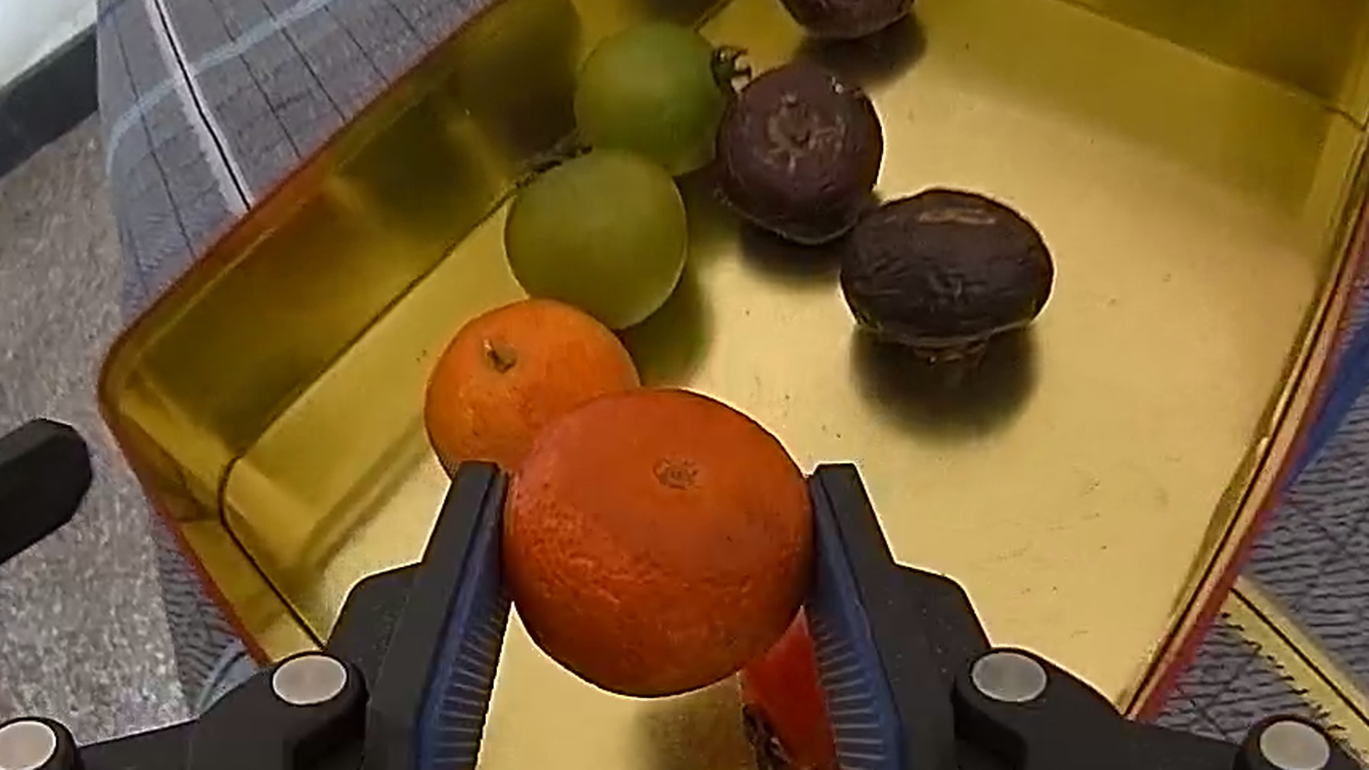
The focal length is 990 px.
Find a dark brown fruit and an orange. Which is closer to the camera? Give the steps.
Dark brown fruit: pixel (797, 154), depth ≈ 20.1 cm
Orange: pixel (655, 535), depth ≈ 10.1 cm
Depths: 10.1 < 20.1
Answer: orange
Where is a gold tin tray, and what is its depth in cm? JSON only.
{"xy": [1179, 74], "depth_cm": 21.7}
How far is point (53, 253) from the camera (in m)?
1.346
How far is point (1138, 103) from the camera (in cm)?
21.5
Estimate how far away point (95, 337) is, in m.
1.203
